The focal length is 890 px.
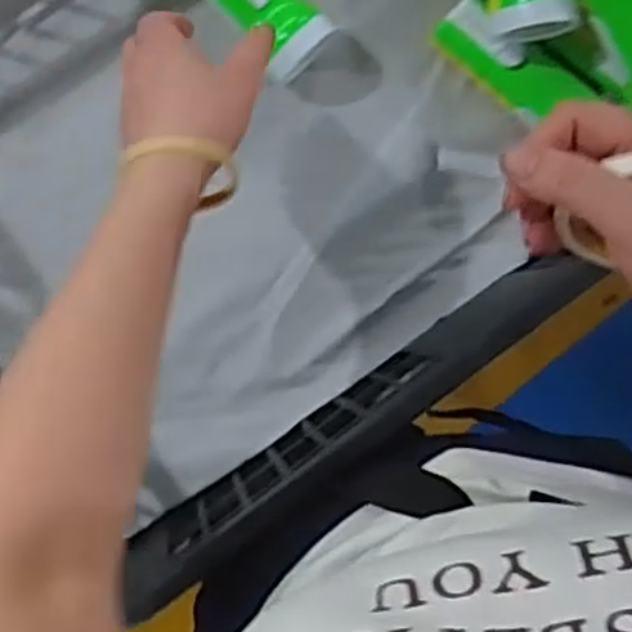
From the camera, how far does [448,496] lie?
1.357ft

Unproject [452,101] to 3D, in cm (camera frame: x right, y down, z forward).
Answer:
(9.8, -15.6, 65.2)

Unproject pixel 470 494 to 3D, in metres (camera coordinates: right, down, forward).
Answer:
(0.067, 0.078, 0.409)

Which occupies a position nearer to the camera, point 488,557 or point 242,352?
point 488,557

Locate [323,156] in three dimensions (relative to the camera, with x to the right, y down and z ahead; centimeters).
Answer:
(0.5, -11.4, 63.3)

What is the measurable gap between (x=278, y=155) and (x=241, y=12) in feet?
0.333

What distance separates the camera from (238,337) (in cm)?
61.8

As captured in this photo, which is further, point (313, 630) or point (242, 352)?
point (242, 352)

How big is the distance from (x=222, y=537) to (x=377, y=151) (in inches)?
11.72

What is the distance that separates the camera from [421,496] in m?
0.423

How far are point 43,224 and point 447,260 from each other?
286 mm

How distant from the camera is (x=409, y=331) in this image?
2.120ft

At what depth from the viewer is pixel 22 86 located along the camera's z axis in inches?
23.58

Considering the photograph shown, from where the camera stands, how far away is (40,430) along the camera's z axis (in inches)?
13.32

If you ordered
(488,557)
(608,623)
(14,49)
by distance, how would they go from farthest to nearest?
(14,49)
(488,557)
(608,623)

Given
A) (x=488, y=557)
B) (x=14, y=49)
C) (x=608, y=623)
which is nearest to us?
(x=608, y=623)

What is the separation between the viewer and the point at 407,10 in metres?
0.641

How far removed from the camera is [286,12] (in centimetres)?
59.2

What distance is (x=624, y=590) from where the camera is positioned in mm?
231

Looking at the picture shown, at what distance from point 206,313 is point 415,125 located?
0.657ft

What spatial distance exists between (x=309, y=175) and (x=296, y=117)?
42 mm

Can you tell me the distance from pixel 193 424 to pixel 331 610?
37.5cm

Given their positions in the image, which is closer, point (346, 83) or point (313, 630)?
point (313, 630)
